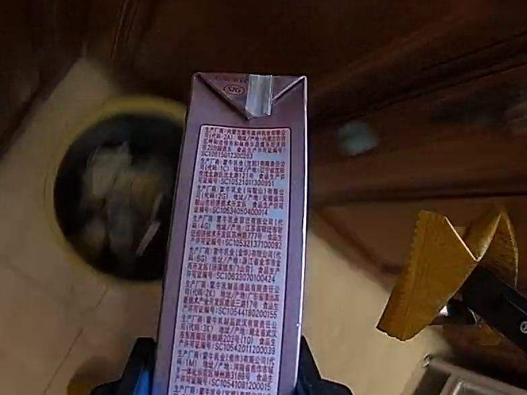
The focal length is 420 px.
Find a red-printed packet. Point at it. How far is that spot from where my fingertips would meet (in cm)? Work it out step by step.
Where the fingertips would meet: pixel (213, 355), depth ~ 13.1 cm
Red-printed packet: pixel (236, 255), depth ~ 10.3 cm
Ahead = object depth - fingertip depth = 10.3 - 13.1 = -2.8 cm
Right of the fingertips ~ 0.6 cm
Down from the fingertips ~ -3.2 cm
Total distance = sqrt(ahead**2 + right**2 + down**2) = sqrt((-2.8)**2 + 0.6**2 + (-3.2)**2) = 4.3 cm
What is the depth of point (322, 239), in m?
0.816
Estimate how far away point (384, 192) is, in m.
0.498
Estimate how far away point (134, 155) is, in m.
0.634
